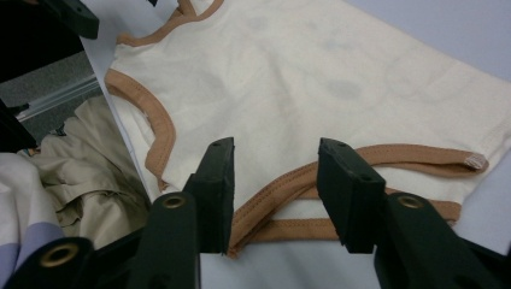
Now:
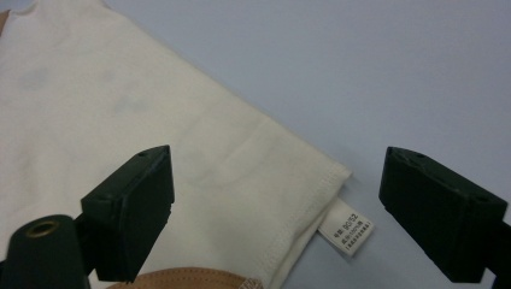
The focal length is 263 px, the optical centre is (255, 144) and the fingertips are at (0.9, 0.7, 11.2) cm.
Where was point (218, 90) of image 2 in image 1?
[412, 40]
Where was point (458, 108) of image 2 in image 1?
out of view
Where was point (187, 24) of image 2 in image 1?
out of view
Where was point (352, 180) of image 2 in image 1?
out of view
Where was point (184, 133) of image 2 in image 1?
[390, 66]
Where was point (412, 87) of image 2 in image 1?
out of view
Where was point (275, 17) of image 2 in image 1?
out of view
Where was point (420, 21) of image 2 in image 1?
out of view
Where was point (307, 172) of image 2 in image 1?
[509, 99]
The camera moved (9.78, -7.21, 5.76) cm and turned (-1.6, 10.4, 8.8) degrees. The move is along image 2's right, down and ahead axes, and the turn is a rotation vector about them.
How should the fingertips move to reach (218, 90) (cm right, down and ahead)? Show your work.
In image 1: (412, 40)
Lens distortion: small
Without the rotation = (412, 40) rotated by (1.6, -10.4, -8.8) degrees = (338, 22)
Parallax in x = 338 - 218 = 120 px
Pixels from centre = 338 - 255 = 83 px
Depth = (focal length * move right - pixels from centre * move ahead) / parallax = (263 * 9.78 - 83 * 5.76) / 120 = (2572.14 - 478.08) / 120 = 2094.06 / 120 = 17.5 cm
Right of the camera = (x - centre x) * depth / focal length = (218 - 255) * 17.5 / 263 = -2.5 cm
Down from the camera = (y - centre y) * depth / focal length = (90 - 144) * 17.5 / 263 = -3.6 cm
From the fingertips = (right, down, depth) - fingertips = (-2.5, -3.6, 17.5) - (0.9, 0.7, 11.2) = (-3.4, -4.3, 6.3) cm
Between the fingers? no
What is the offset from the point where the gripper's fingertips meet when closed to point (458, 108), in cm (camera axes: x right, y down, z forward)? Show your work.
In image 1: out of view, so can't triangulate
Depth by eye: about 15.9 cm
Right of the camera: about 12.5 cm
Down from the camera: about -2.1 cm
From the fingertips = (right, down, depth) - fingertips = (12.5, -2.1, 15.9) - (0.9, 0.7, 11.2) = (11.6, -2.8, 4.7) cm
Between the fingers? no
